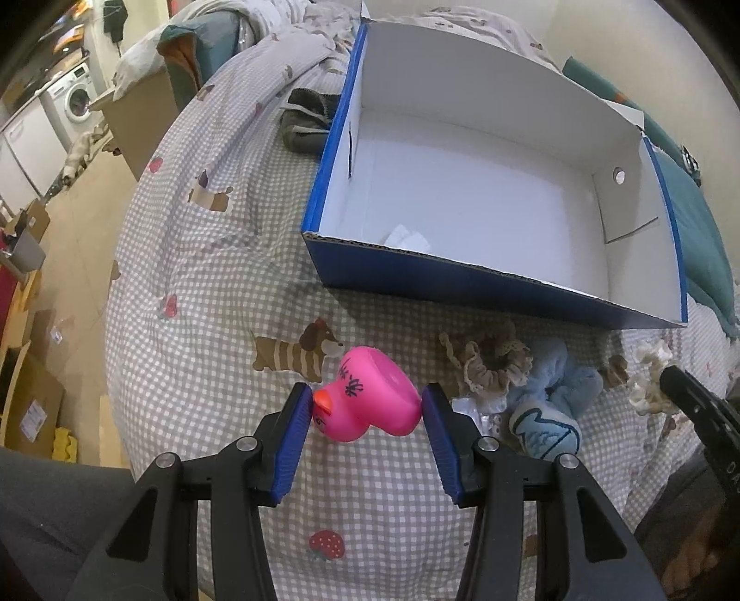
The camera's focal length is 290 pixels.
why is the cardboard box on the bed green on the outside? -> the box on the bed is actually blue on the outside, not green.
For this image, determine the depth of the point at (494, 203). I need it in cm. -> 25.9 cm
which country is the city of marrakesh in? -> marrakesh is in morocco.
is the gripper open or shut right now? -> it's partly open, with its fingers on either side of a pink toy.
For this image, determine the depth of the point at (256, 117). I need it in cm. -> 30.2 cm
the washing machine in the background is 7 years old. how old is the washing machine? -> it's 7 years old.
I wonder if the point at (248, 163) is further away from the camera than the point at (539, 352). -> yes
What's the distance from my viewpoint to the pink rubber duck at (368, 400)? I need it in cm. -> 10.6 cm
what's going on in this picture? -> a black and blue gripper is around a pink rubber toy above a checked bedspread with dog and strawberry pictures, with an open box and some soft items nearby.
